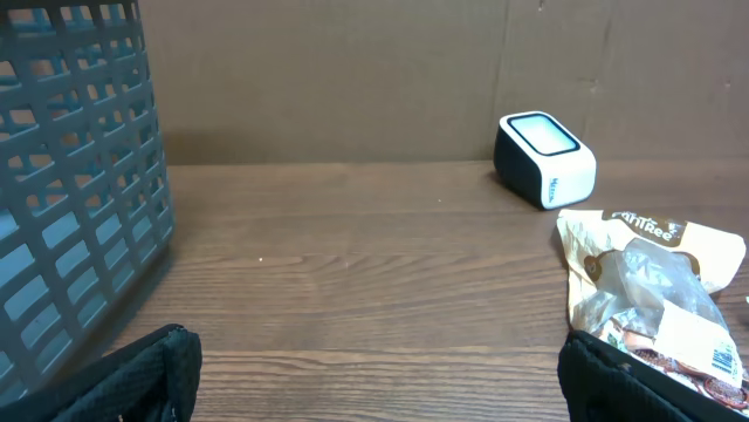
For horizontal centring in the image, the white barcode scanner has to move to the left.
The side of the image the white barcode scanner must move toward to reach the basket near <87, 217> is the left.
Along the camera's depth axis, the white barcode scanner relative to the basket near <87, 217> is farther.
